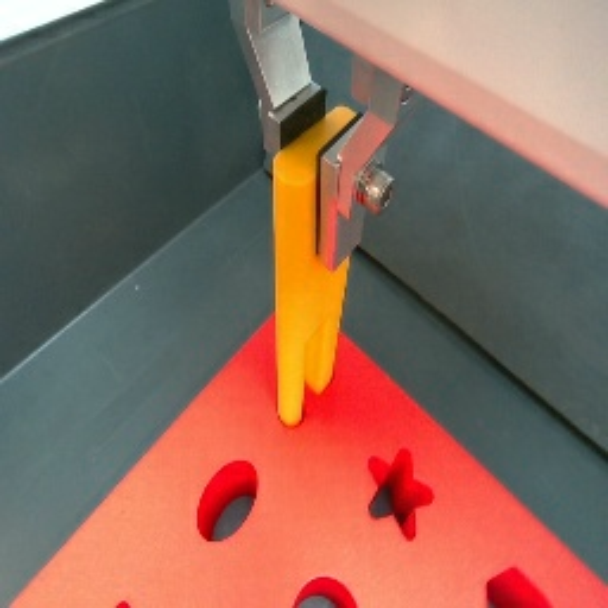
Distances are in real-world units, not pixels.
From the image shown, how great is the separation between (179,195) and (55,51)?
0.13m

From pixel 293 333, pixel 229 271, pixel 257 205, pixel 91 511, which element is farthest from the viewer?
pixel 257 205

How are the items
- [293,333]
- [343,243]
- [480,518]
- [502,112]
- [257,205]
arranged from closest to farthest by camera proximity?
[502,112], [343,243], [293,333], [480,518], [257,205]

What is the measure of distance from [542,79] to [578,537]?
277mm

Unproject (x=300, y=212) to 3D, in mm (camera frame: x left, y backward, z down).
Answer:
(-1, -132, -24)

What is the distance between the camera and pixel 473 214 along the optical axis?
12.13 inches

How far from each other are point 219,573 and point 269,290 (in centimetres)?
19.1

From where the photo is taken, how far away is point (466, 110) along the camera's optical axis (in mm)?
70

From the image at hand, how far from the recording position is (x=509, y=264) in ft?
0.97

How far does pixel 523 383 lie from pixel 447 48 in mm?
293

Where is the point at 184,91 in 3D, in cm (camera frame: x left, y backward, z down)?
(10.1, -33.0, -14.3)

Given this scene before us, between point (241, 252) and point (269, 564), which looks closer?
point (269, 564)

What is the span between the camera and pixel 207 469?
21.0 cm

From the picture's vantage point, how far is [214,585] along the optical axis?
0.18m

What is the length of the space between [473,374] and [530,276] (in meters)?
0.07

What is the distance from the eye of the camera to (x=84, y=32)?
0.862 feet

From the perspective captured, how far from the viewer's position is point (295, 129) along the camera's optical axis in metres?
0.13

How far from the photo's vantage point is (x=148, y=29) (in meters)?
0.29

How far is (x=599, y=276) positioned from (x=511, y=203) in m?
0.07

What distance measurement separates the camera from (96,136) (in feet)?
0.95

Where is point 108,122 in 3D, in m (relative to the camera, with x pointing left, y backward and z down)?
(0.150, -0.292, -0.108)

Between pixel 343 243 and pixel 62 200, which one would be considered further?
pixel 62 200

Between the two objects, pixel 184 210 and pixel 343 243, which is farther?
pixel 184 210
